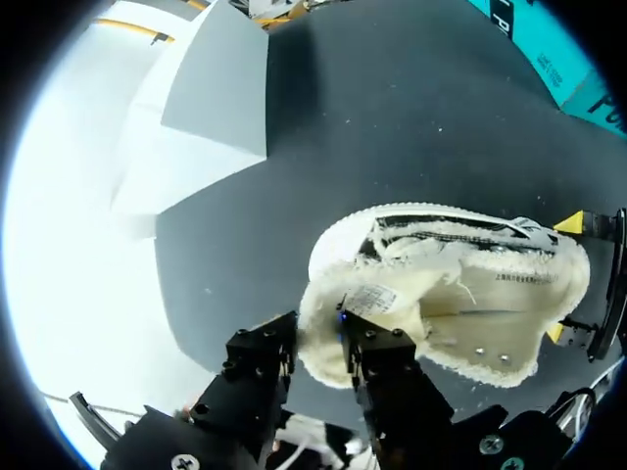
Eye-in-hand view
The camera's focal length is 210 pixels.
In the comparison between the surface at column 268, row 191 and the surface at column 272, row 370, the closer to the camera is the surface at column 272, row 370.
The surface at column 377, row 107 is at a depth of 6.9 inches.
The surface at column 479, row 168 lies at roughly 5.4 inches from the camera.
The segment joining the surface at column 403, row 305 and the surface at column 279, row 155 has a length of 8.1 inches.
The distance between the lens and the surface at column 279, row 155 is 8.9 inches.
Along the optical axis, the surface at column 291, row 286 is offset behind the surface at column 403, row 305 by 4.9 inches.
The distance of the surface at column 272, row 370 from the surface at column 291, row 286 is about 6.3 inches.
